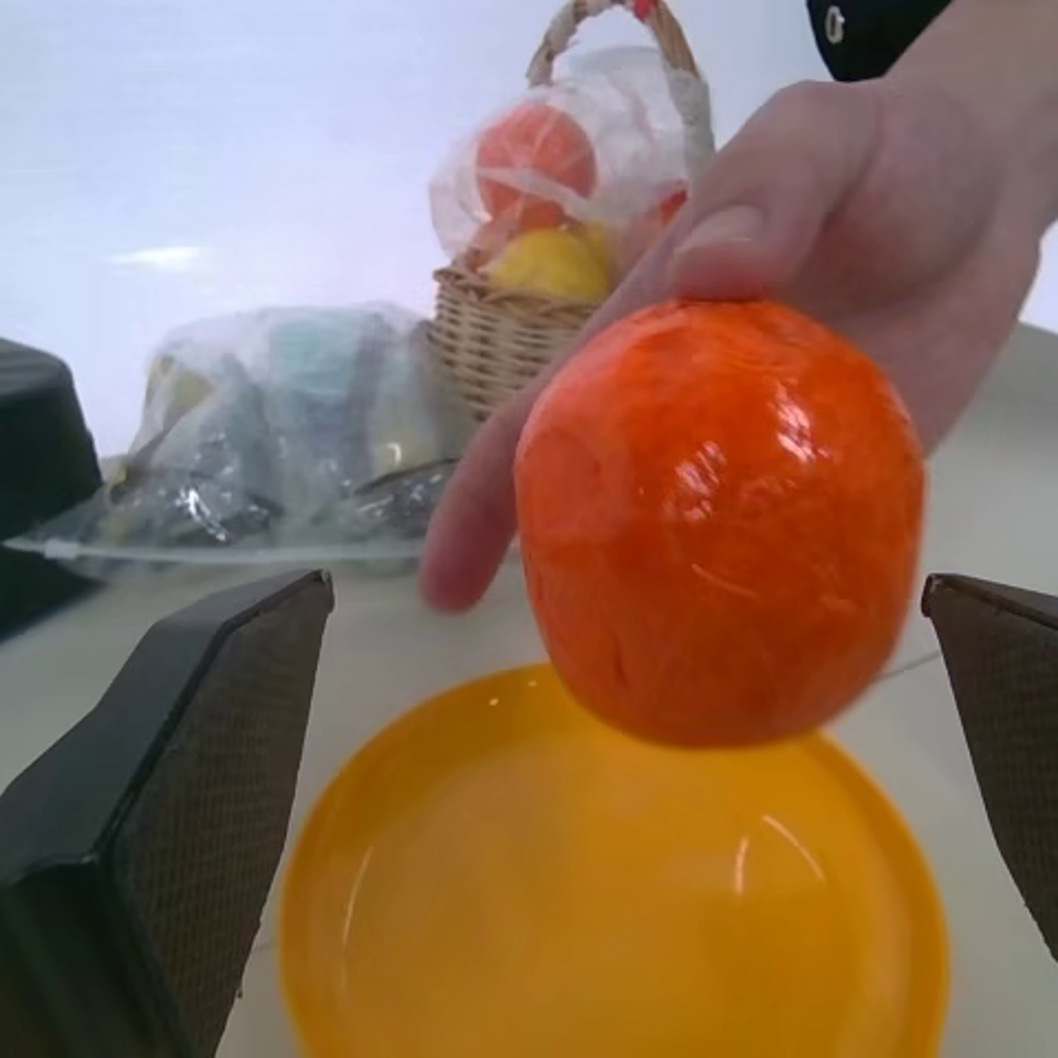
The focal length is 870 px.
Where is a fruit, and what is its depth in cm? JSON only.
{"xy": [719, 461], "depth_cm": 9.5}
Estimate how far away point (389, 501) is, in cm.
44.8
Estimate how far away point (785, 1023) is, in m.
0.24
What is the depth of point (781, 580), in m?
0.10
